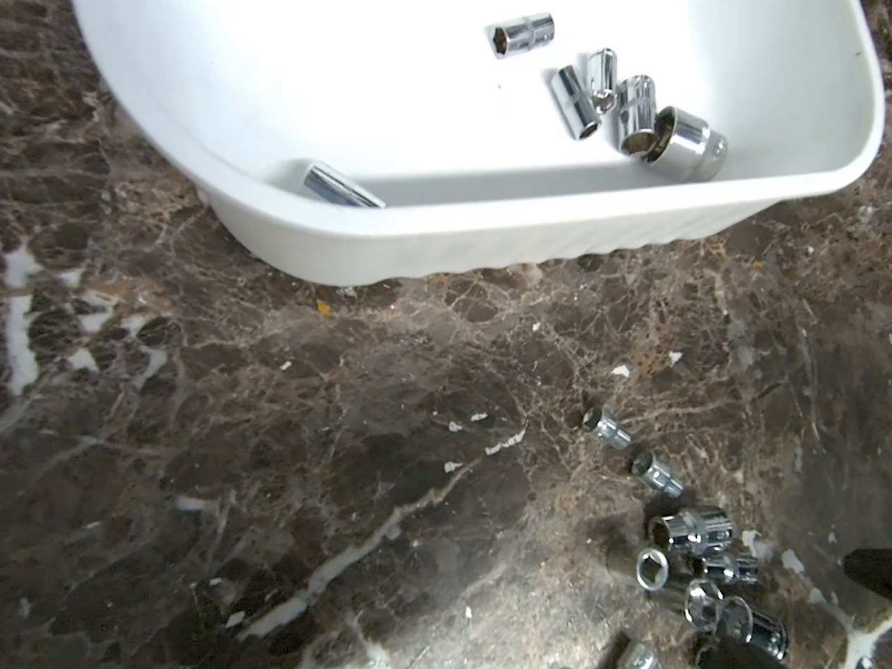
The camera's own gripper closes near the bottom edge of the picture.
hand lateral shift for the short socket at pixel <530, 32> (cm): 1.3 to the right
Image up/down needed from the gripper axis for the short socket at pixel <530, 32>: up
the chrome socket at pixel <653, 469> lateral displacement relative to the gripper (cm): 5.9 to the right
